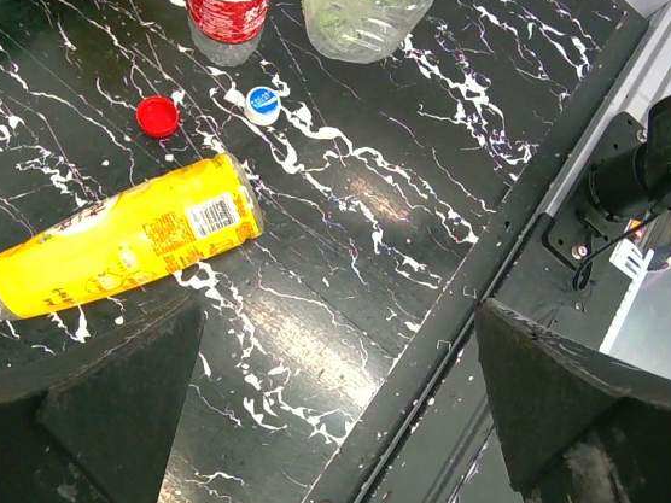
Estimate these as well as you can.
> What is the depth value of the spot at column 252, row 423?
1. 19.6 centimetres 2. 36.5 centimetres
2. 36.5 centimetres
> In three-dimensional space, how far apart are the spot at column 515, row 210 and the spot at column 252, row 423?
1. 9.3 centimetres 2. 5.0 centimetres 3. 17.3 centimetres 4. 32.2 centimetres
4. 32.2 centimetres
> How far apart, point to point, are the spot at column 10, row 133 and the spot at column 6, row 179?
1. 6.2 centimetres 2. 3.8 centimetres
2. 3.8 centimetres
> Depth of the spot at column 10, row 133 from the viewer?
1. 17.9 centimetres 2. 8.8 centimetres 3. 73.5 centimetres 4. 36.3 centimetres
4. 36.3 centimetres
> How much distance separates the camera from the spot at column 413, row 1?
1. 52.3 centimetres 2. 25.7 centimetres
2. 25.7 centimetres
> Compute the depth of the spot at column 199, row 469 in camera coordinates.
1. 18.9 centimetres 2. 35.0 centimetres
2. 35.0 centimetres
